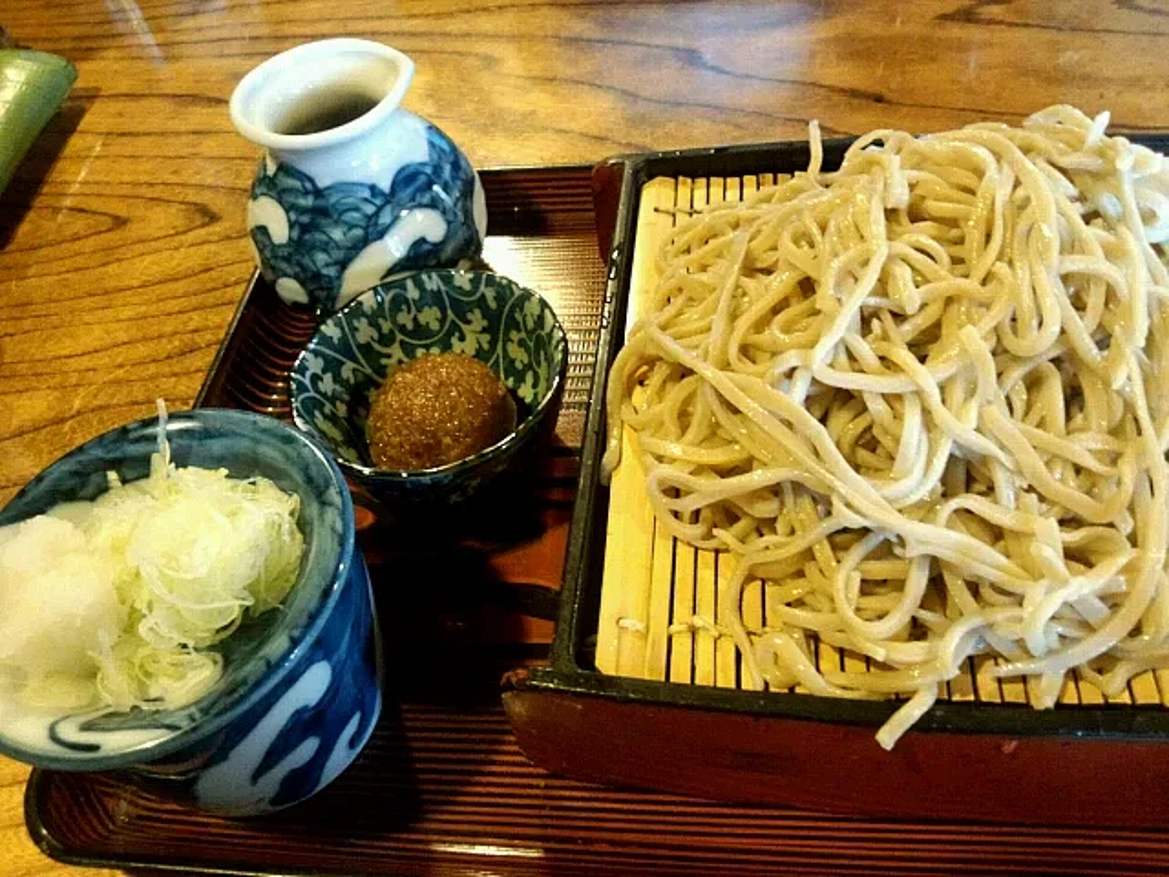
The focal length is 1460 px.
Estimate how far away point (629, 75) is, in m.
0.573
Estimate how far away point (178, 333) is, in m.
0.496
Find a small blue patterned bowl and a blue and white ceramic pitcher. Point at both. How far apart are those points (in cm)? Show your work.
Small blue patterned bowl: at (421, 333), depth ≈ 44.3 cm
Blue and white ceramic pitcher: at (351, 174), depth ≈ 43.6 cm
Gap across the image ≈ 5.1 cm
Depth gap = 44.3 − 43.6 = 0.7 cm
Distance = √(gap across the image² + depth gap²) = √(5.1² + 0.7²) = 5.1 cm
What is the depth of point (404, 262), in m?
0.450
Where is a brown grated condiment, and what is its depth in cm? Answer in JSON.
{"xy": [437, 413], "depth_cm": 40.2}
